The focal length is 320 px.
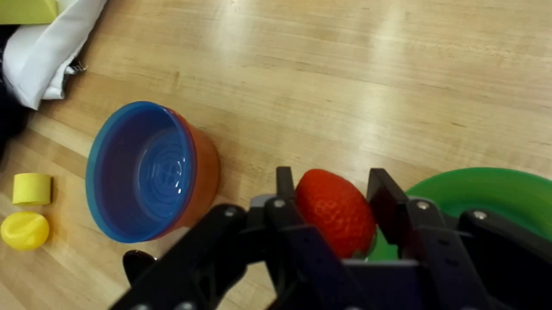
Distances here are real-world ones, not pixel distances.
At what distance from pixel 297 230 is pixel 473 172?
12.5 cm

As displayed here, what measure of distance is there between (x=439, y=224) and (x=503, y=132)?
0.456 feet

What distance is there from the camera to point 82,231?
0.375 metres

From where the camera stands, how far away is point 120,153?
0.304 m

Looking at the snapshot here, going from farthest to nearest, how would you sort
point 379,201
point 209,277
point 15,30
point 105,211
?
point 15,30 → point 105,211 → point 379,201 → point 209,277

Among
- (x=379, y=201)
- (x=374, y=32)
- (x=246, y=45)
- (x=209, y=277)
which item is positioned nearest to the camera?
(x=209, y=277)

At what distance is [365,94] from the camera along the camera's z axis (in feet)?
0.822

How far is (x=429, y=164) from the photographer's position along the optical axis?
0.223 metres

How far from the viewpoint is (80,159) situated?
397 mm

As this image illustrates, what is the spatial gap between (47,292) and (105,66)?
0.288m

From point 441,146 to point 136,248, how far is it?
306 mm

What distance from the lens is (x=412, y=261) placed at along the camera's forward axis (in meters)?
0.097

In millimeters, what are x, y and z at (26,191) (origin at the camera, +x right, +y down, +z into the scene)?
(-302, 45, 383)

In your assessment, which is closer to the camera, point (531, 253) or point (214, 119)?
point (531, 253)

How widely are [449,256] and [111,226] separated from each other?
10.49 inches

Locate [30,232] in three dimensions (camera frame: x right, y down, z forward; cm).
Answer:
(-29.1, 9.2, 37.3)

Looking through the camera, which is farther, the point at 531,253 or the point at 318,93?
the point at 318,93

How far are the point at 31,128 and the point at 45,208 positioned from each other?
126 mm

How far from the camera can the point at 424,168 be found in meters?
0.224

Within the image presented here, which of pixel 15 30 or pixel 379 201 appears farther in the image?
pixel 15 30

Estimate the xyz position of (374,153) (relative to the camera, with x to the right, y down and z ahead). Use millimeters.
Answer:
(75, -1, 241)

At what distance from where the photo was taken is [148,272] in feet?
0.285

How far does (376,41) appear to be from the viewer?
0.252m
